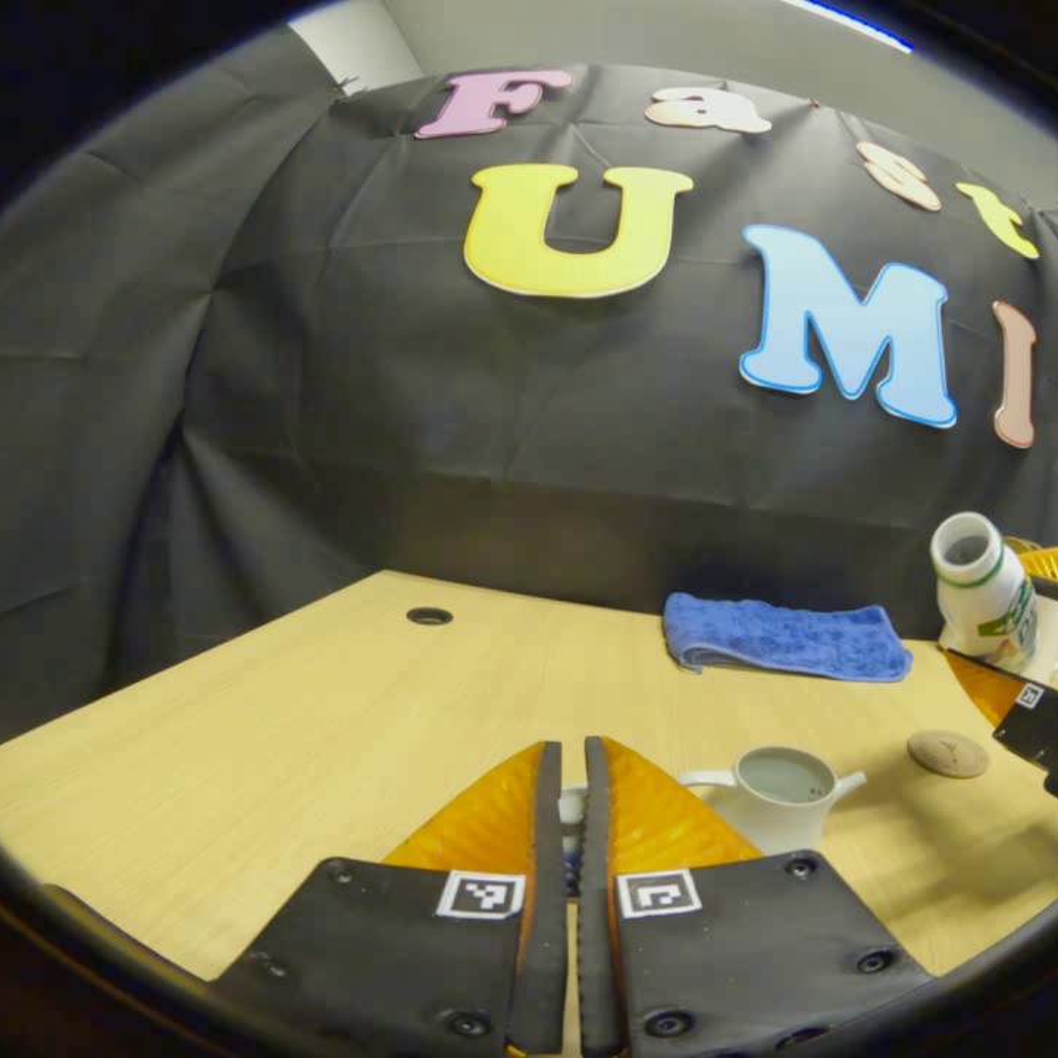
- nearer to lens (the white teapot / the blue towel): The white teapot
